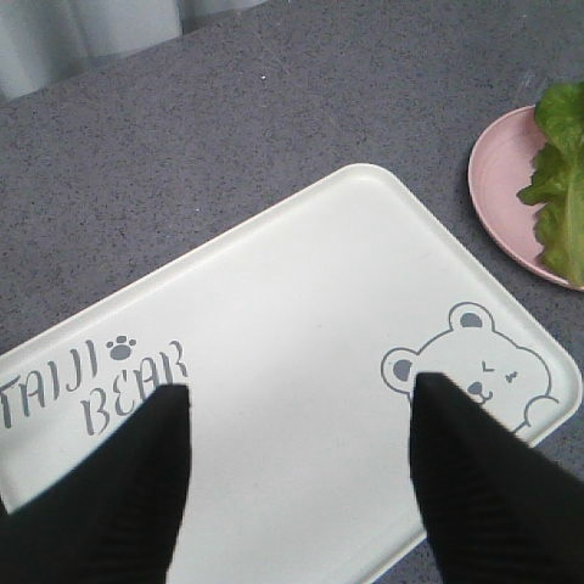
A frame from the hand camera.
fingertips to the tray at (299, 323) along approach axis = 30.5 centimetres.
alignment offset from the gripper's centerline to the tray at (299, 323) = Right by 0.7 centimetres; down by 13.4 centimetres.
